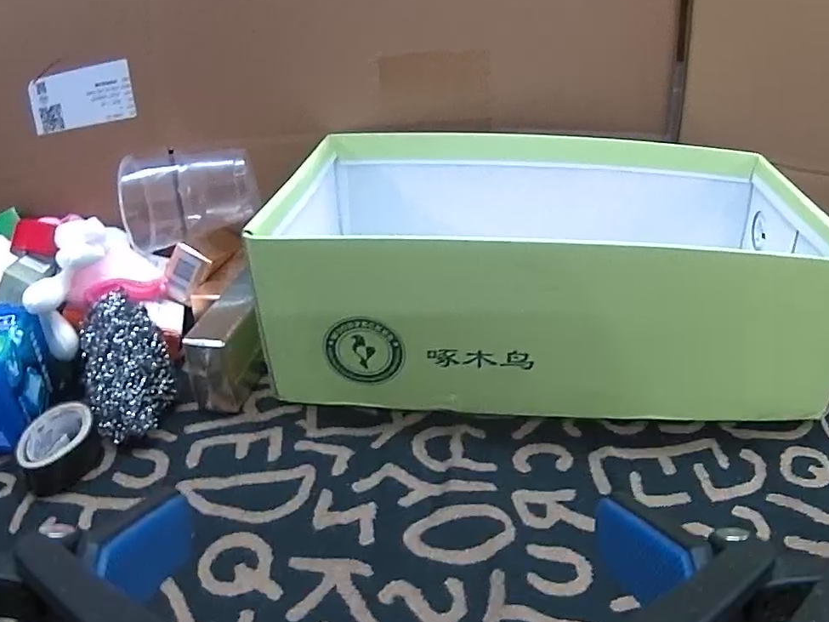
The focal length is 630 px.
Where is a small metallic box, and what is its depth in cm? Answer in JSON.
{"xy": [225, 337], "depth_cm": 28.2}
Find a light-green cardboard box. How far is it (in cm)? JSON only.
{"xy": [513, 276], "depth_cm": 24.9}
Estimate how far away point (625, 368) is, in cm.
26.5
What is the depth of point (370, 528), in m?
0.23
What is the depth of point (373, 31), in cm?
34.9
